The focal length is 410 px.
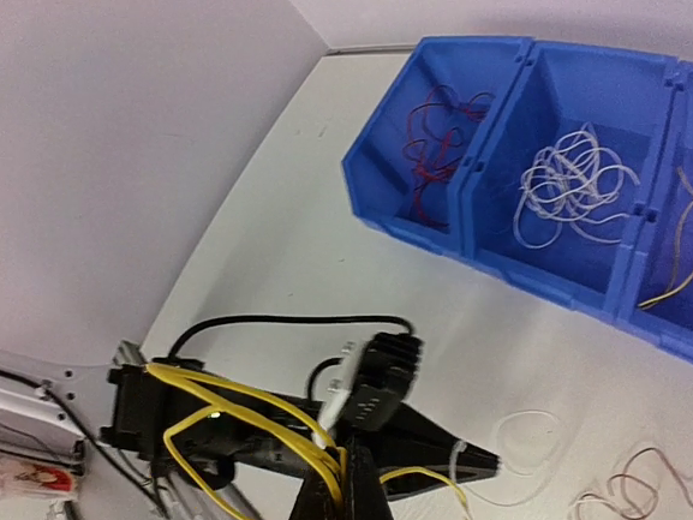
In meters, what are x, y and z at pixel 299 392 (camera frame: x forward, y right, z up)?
(0.471, -0.055, -0.157)

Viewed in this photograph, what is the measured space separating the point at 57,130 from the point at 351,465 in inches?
27.14

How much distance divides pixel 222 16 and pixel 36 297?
0.614 meters

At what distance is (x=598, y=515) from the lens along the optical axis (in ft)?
0.845

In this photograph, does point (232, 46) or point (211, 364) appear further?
point (232, 46)

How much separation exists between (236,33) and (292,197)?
377 mm

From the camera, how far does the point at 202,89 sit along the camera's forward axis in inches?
27.34

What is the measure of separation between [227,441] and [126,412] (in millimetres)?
63

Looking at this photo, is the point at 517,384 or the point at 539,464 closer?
the point at 539,464

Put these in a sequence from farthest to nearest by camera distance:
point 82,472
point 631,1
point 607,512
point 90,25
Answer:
point 82,472 > point 90,25 > point 631,1 > point 607,512

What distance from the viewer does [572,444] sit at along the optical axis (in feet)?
0.981

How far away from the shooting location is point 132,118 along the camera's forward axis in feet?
2.022

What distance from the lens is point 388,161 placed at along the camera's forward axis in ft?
1.639

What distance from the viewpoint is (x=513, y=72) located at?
14.74 inches

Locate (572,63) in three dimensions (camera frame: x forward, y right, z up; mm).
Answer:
(349, 233, 202)

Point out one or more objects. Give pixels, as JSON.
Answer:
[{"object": "blue bin", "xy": [393, 210]}, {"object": "yellow wires", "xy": [266, 424]}]

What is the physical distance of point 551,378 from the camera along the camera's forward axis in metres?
0.334

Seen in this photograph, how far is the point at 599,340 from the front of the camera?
0.324m
